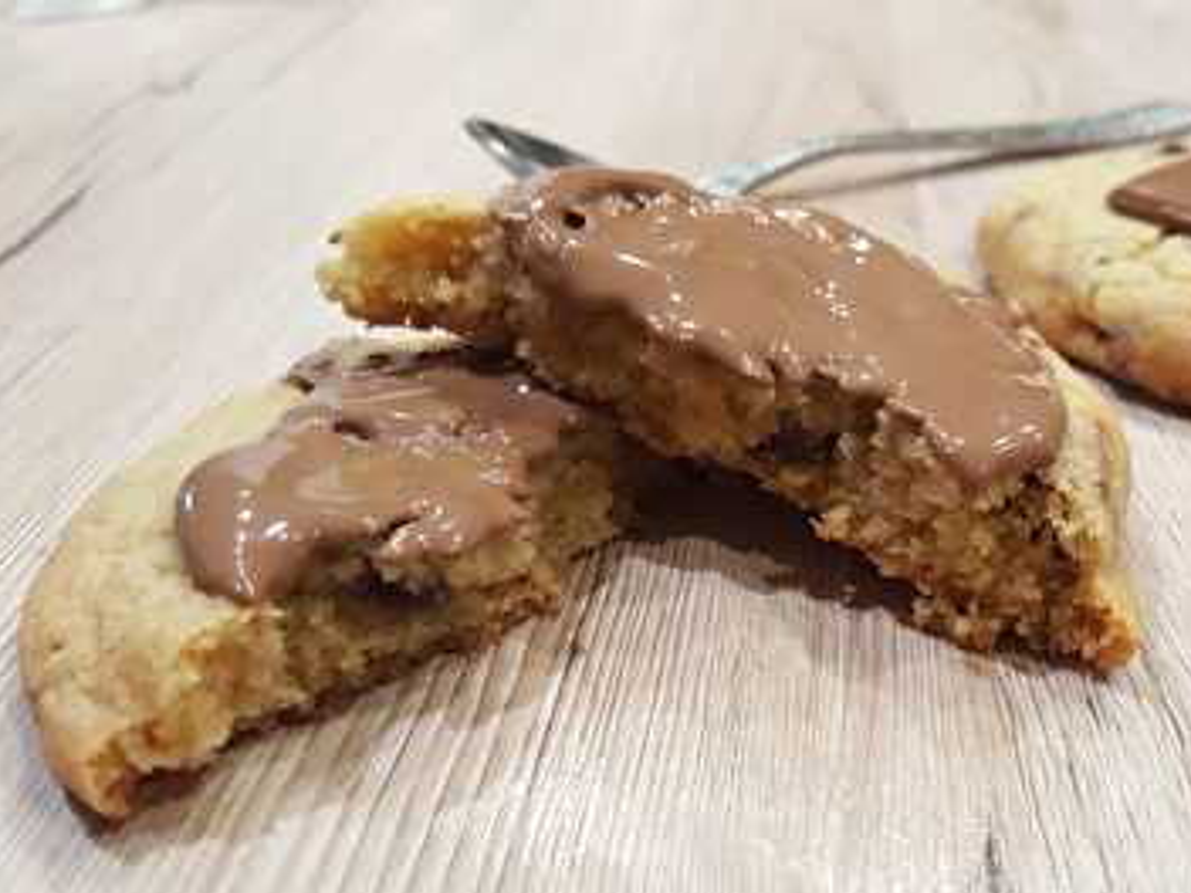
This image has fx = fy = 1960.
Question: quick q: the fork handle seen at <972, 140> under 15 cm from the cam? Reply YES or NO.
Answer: NO

